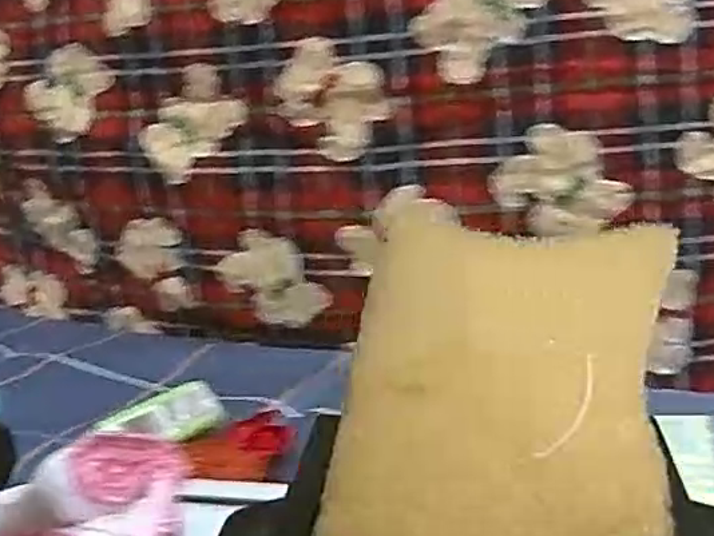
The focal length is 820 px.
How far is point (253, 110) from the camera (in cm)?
50.6
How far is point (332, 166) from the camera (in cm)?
50.5
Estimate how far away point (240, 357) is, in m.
0.532
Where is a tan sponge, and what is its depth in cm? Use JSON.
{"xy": [495, 509], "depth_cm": 8.4}
